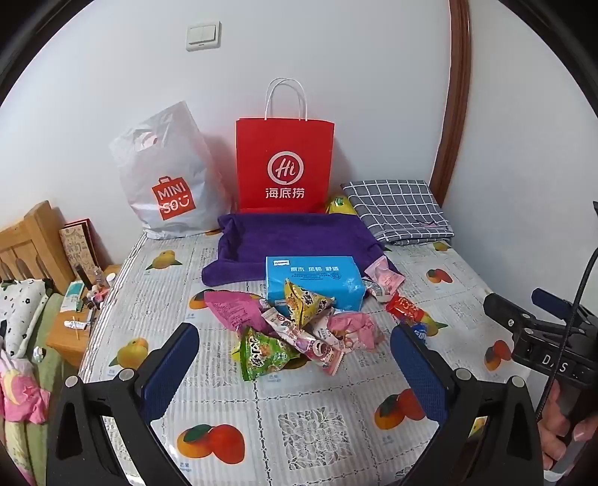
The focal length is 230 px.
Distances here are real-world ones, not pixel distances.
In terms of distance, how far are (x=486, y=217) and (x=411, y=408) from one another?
0.654m

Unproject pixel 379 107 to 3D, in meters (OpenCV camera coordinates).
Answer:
(0.253, -0.454, 0.541)

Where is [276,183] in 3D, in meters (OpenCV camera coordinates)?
(-0.044, -0.184, 0.535)

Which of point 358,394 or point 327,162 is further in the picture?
point 327,162

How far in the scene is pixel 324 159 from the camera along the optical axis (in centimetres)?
51.6

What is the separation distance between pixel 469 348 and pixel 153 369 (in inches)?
17.97

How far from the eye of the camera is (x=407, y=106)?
543 mm

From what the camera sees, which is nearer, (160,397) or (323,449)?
(160,397)

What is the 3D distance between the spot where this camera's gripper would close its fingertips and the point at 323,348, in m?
0.186

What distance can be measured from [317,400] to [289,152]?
49.0 centimetres

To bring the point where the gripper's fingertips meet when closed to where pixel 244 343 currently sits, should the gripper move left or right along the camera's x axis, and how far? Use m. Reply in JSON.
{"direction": "left", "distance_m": 0.064}

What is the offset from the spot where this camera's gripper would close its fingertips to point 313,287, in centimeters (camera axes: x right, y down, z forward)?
(2.8, 0.7, 21.0)

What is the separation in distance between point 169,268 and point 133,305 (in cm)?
11.8

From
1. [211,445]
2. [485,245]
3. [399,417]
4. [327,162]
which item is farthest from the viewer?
[485,245]

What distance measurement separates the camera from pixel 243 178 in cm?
51.5

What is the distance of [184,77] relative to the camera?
0.396 meters

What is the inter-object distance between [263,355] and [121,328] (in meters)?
0.264

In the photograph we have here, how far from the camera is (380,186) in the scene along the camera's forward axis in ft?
2.154

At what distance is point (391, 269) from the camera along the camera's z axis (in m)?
0.438

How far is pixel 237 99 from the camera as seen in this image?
472 millimetres

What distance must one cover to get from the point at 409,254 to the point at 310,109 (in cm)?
46.5

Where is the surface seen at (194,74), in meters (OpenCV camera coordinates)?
(-0.253, -0.469, 0.400)

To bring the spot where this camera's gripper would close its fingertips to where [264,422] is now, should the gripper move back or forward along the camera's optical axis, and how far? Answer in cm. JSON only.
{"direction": "forward", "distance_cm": 9.4}

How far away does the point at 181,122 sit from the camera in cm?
36.2

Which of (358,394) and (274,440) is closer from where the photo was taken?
(274,440)

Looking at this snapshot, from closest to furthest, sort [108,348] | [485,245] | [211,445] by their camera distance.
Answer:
1. [211,445]
2. [108,348]
3. [485,245]

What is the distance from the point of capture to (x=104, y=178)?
494mm
